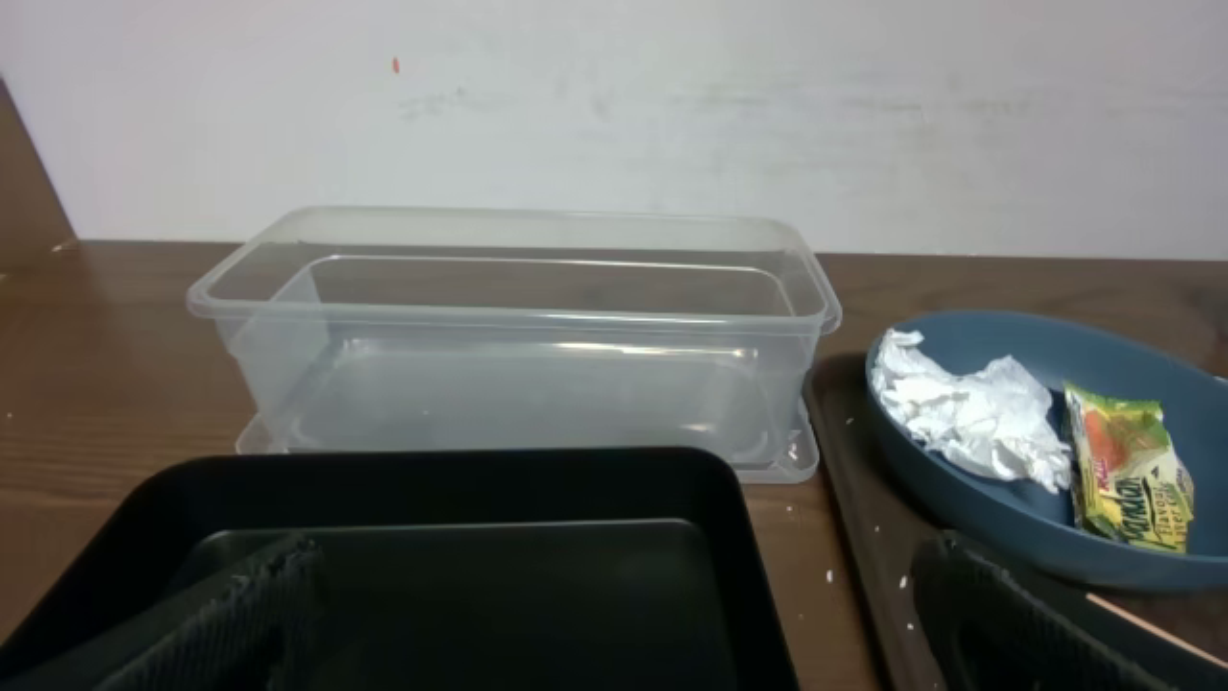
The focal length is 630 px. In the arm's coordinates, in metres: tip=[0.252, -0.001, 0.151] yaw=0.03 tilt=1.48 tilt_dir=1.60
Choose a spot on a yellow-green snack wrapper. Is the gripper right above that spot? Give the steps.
Yellow-green snack wrapper: at (1133, 492)
Spot straight below the gripper: below the image
Error right in the image ≈ 0.266 m
Error up in the image ≈ 0.166 m
Image right, in the arm's axes = (cos(yaw), sin(yaw)) = (cos(0.03), sin(0.03)) = (1.000, 0.030)
Image up, in the arm's axes = (-sin(yaw), cos(yaw)) = (-0.030, 1.000)
Move = error right × image right + error up × image up = 0.266 × (1.000, 0.030) + 0.166 × (-0.030, 1.000) = (0.261, 0.174) m
Goal = tip + move = (0.252, -0.001) + (0.261, 0.174) = (0.513, 0.173) m
Length of the move = √(0.261² + 0.174²) = 0.314 m
Lined up (within 0.02 m)? 0.314 ≥ 0.02, so no
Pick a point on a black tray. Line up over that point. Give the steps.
Black tray: at (543, 569)
Spot straight below the gripper: below the image
Error right in the image ≈ -0.029 m
Error up in the image ≈ 0.131 m
Image right, in the arm's axes = (cos(yaw), sin(yaw)) = (cos(0.03), sin(0.03)) = (1.000, 0.030)
Image up, in the arm's axes = (-sin(yaw), cos(yaw)) = (-0.030, 1.000)
Move = error right × image right + error up × image up = -0.029 × (1.000, 0.030) + 0.131 × (-0.030, 1.000) = (-0.033, 0.130) m
Goal = tip + move = (0.252, -0.001) + (-0.033, 0.130) = (0.219, 0.129) m
Length of the move = √((-0.033)² + 0.130²) = 0.134 m
Lined up already (within 0.02 m)? 0.134 ≥ 0.02, so no
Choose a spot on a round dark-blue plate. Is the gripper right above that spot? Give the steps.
Round dark-blue plate: at (1017, 517)
Spot straight below the gripper: below the image
Error right in the image ≈ 0.181 m
Error up in the image ≈ 0.132 m
Image right, in the arm's axes = (cos(yaw), sin(yaw)) = (cos(0.03), sin(0.03)) = (1.000, 0.030)
Image up, in the arm's axes = (-sin(yaw), cos(yaw)) = (-0.030, 1.000)
Move = error right × image right + error up × image up = 0.181 × (1.000, 0.030) + 0.132 × (-0.030, 1.000) = (0.177, 0.137) m
Goal = tip + move = (0.252, -0.001) + (0.177, 0.137) = (0.429, 0.136) m
Length of the move = √(0.177² + 0.137²) = 0.224 m
Lined up (within 0.02 m)? 0.224 ≥ 0.02, so no
